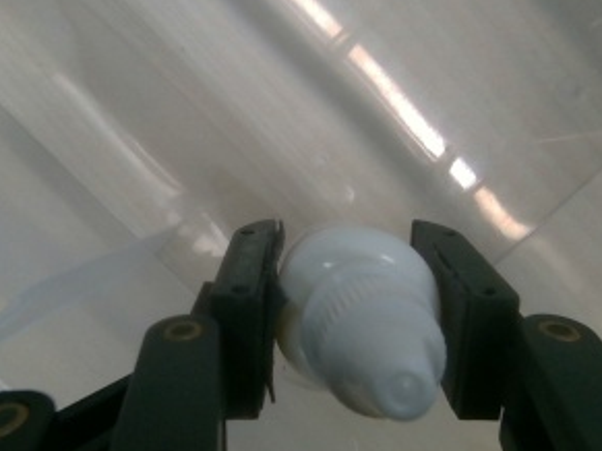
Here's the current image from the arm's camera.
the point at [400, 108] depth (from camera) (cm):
16.1
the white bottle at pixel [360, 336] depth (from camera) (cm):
6.8
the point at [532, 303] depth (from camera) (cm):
17.2
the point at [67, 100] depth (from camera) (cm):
16.3
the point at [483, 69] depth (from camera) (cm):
15.8
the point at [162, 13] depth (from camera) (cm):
15.7
